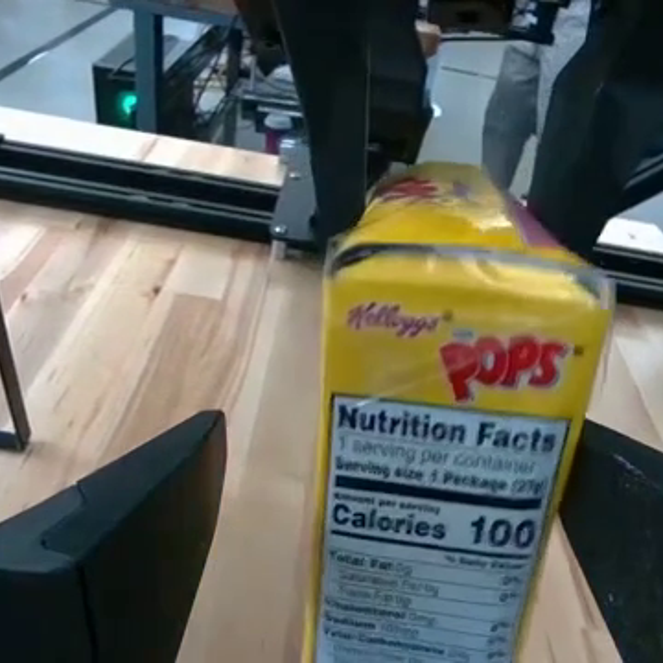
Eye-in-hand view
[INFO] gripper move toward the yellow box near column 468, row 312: right by 8 millimeters, up by 30 millimeters and back by 18 millimeters
